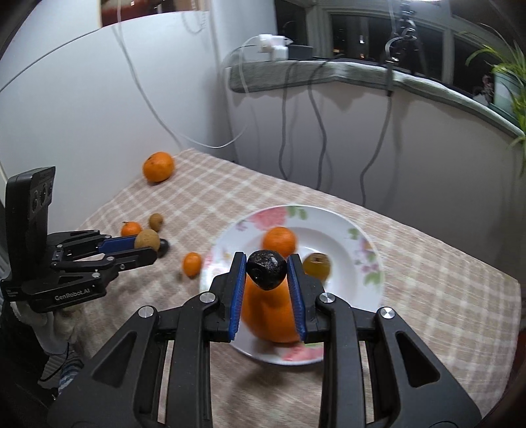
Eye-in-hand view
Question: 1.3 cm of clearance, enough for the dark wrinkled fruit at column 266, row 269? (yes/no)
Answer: no

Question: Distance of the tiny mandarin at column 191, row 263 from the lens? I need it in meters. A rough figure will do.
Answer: The depth is 0.21 m.

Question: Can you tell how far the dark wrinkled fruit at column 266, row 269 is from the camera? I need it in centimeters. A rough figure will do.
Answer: 11 cm.

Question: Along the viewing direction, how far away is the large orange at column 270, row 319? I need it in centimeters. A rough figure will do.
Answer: Roughly 12 cm.

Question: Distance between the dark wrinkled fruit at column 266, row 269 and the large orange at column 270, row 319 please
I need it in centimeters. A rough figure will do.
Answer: They're about 4 cm apart.

